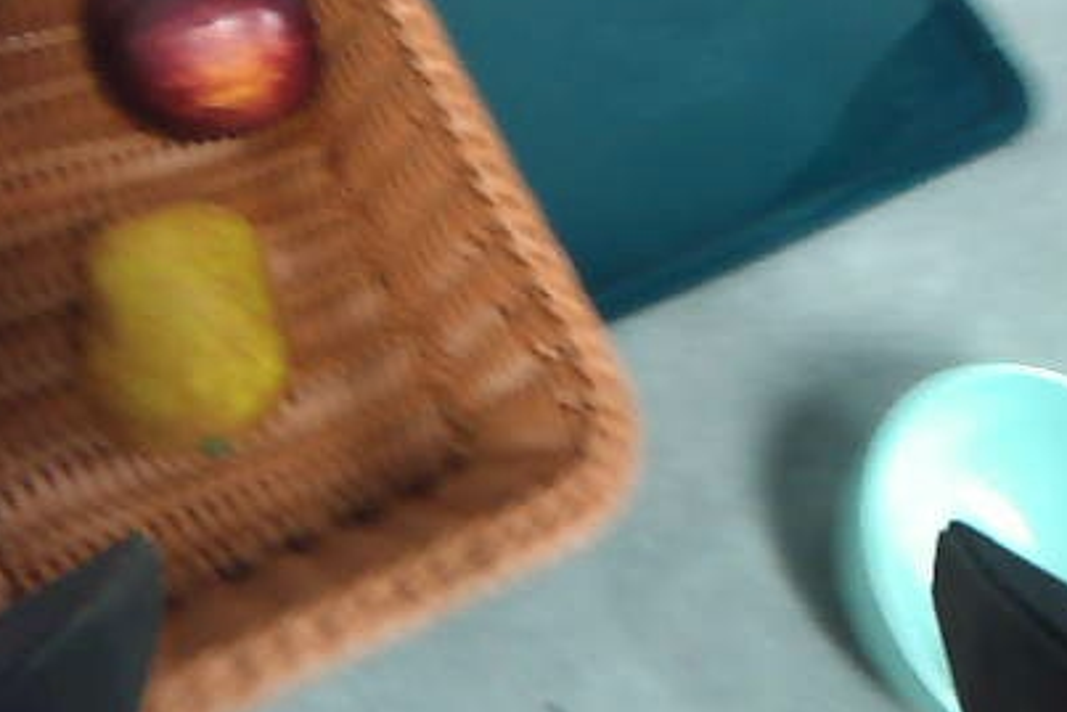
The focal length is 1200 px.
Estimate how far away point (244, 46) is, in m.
0.342
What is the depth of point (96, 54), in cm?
38.2
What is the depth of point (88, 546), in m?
0.326
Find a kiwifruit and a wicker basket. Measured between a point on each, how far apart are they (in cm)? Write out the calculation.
Kiwifruit: pixel (184, 326), depth ≈ 30.8 cm
Wicker basket: pixel (507, 326), depth ≈ 34.6 cm
Difference across the image ≈ 8.1 cm
Depth difference = 34.6 − 30.8 = 3.8 cm
Straight-line distance = √(difference across the image² + depth difference²) = √(8.1² + 3.8²) = 8.9 cm
